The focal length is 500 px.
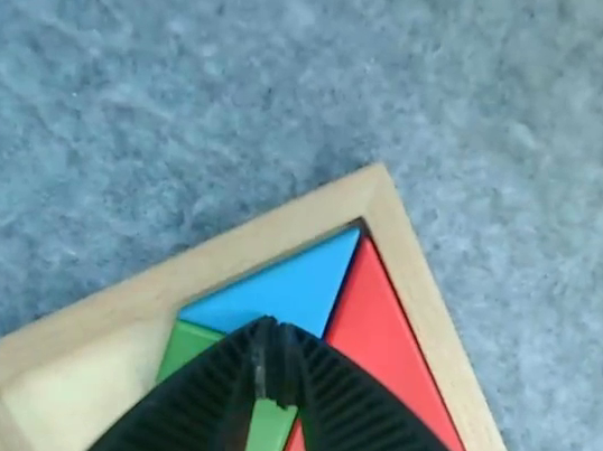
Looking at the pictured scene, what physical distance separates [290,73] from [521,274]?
0.08m

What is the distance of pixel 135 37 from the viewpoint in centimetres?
11.9

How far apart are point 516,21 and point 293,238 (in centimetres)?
7.5

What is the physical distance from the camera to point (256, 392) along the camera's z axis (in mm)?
111

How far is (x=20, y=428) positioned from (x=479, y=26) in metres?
0.15

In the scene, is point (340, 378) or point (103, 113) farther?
point (103, 113)

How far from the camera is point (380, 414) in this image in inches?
3.58

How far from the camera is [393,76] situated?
0.406 feet

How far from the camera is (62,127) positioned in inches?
4.77

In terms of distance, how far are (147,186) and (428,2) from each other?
0.08 meters

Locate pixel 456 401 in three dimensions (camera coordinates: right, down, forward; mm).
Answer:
(39, 45, 127)

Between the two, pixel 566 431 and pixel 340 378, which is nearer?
pixel 340 378

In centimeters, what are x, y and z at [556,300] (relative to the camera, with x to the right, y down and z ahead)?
(6.8, 2.0, 13.3)

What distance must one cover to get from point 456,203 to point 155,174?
0.08 meters

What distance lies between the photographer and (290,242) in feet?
0.39

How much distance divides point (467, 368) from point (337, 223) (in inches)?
1.97

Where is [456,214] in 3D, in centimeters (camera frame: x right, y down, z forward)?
(4.0, -0.3, 12.9)

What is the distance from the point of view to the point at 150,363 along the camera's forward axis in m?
0.13

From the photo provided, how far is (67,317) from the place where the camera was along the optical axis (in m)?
0.12

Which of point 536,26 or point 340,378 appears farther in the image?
point 536,26

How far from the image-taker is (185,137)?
123 millimetres
